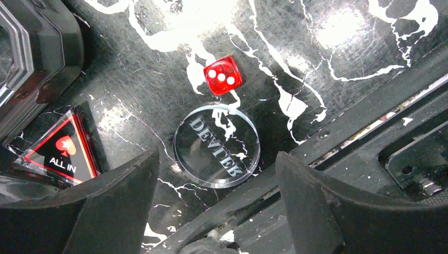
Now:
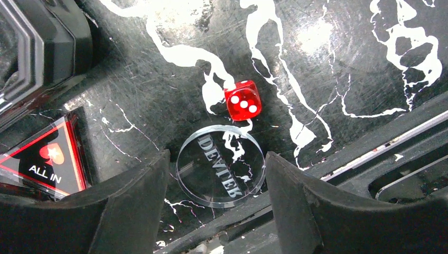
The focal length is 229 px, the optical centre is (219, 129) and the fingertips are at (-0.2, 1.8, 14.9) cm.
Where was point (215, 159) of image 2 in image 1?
[209, 139]
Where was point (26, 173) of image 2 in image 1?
[48, 165]
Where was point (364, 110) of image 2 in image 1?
[355, 72]
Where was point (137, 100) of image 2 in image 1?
[130, 89]
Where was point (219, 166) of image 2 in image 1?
[214, 145]
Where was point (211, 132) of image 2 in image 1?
[200, 111]
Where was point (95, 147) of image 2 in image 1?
[101, 138]
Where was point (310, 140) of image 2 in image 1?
[302, 111]
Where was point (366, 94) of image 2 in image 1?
[354, 55]
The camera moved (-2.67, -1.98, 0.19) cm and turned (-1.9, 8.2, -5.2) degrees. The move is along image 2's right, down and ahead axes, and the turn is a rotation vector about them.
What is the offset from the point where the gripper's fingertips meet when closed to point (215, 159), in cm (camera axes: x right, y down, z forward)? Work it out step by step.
Same point in image 1: (209, 139)
Lens distortion: small
Without the rotation = (209, 139) rotated by (1.9, -8.2, 5.2) degrees = (175, 129)
Disparity in x = 175 - 215 = -40 px
Pixels from centre = 175 - 219 = -44 px
Depth = (focal length * move right - pixels from centre * move ahead) / disparity = (229 * (-2.67) - (-44) * 0.19) / (-40) = (-611.43 - (-8.36)) / (-40) = -603.07 / (-40) = 15.1 cm
Right of the camera = (x - centre x) * depth / focal length = (215 - 219) * 15.1 / 229 = -0.3 cm
Down from the camera = (y - centre y) * depth / focal length = (159 - 129) * 15.1 / 229 = 2.0 cm
Offset = (right, down, depth) - fingertips = (-0.3, 2.0, 15.1) - (-0.2, 1.8, 14.9) = (-0.1, 0.2, 0.2) cm
Between the fingers? yes
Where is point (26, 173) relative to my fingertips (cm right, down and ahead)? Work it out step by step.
Same point in image 1: (48, 165)
Lens distortion: small
Without the rotation = (48, 165) rotated by (1.9, -8.2, 5.2) degrees = (-11, 142)
Disparity in x = -11 - 26 = -37 px
Pixels from centre = -11 - 219 = -230 px
Depth = (focal length * move right - pixels from centre * move ahead) / disparity = (229 * (-2.67) - (-230) * 0.19) / (-37) = (-611.43 - (-43.7)) / (-37) = -567.73 / (-37) = 15.3 cm
Right of the camera ≈ -13.1 cm
Down from the camera ≈ 3.0 cm
Offset = (right, down, depth) - fingertips = (-13.1, 3.0, 15.3) - (-0.2, 1.8, 14.9) = (-12.9, 1.2, 0.4) cm
Between the fingers? no
